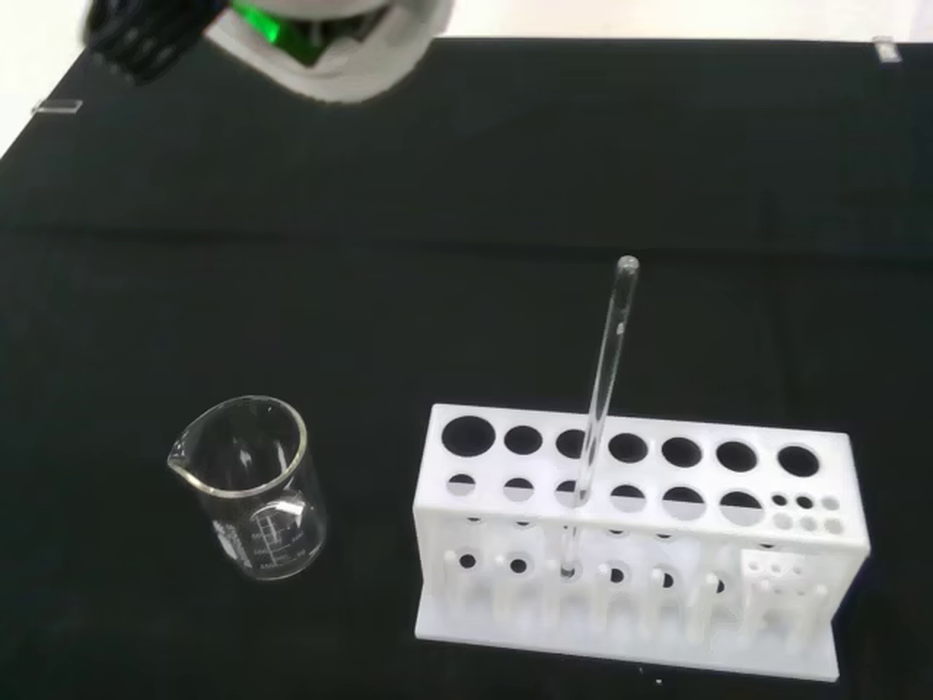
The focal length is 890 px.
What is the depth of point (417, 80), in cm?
92.0
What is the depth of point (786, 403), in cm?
61.5
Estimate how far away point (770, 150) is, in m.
0.815
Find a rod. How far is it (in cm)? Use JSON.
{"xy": [602, 395], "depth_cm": 40.2}
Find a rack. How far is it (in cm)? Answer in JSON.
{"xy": [643, 554], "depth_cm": 51.8}
